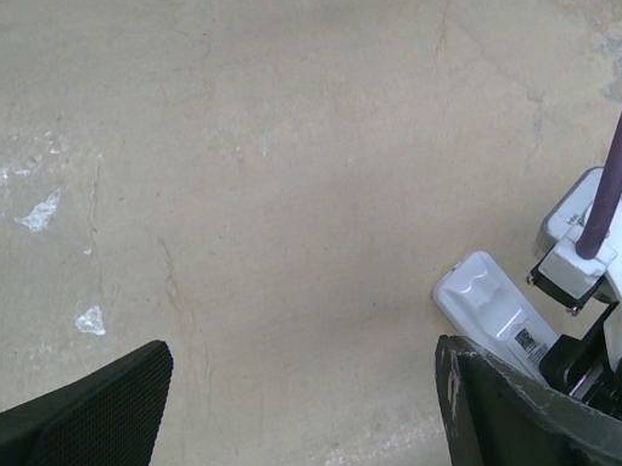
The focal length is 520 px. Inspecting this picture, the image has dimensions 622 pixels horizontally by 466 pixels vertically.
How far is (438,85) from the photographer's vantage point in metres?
0.38

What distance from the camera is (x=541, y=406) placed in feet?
0.30

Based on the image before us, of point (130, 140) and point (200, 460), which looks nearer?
point (200, 460)

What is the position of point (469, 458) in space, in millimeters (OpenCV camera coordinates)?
(40, 56, 126)

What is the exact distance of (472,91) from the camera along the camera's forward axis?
1.250ft

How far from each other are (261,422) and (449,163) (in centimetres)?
21.6

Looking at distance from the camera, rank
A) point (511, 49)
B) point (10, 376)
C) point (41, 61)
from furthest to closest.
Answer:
point (511, 49) → point (41, 61) → point (10, 376)

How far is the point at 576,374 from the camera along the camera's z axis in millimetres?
216

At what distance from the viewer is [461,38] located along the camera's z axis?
1.268 feet

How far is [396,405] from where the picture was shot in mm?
335

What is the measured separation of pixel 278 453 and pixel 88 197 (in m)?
0.19

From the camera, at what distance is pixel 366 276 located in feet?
1.13

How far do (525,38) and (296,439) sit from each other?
1.101 ft

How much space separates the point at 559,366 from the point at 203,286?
20.6cm

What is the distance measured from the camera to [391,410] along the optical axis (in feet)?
1.09

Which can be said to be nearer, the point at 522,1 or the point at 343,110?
the point at 343,110

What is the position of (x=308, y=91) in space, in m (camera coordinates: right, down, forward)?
(-0.001, -0.095, 0.359)

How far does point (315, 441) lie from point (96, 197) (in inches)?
7.94

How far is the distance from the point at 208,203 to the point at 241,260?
0.04 m

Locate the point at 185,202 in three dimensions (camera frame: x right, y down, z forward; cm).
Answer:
(-7.8, -1.9, 33.3)

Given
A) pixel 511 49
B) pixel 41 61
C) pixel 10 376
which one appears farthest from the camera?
pixel 511 49

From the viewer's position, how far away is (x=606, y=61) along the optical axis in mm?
407

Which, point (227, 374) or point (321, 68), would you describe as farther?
point (321, 68)
